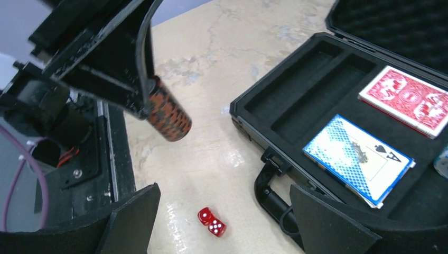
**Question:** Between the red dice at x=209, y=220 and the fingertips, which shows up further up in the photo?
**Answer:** The fingertips.

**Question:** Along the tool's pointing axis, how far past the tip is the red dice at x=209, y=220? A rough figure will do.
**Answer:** Approximately 6 centimeters.

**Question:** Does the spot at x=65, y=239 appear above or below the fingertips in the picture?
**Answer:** Below.

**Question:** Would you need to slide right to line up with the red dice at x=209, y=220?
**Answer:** No.

